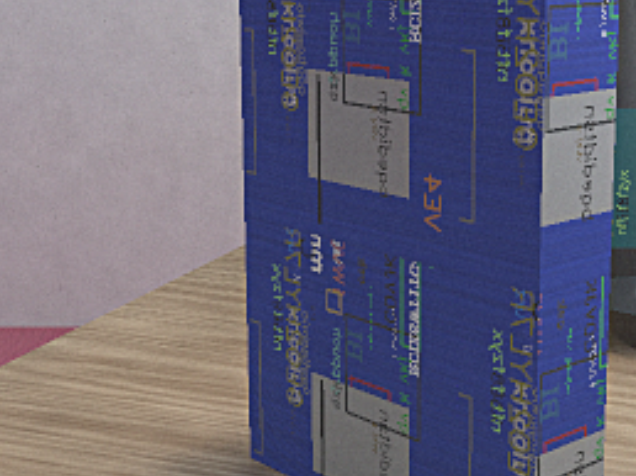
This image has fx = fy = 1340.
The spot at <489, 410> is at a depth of 60 cm.
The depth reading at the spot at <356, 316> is 66 cm.
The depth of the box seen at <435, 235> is 61 cm.
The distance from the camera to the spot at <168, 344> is 95 cm.
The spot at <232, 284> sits 110 cm from the camera.
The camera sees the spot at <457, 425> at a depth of 61 cm.
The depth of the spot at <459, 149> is 58 cm.
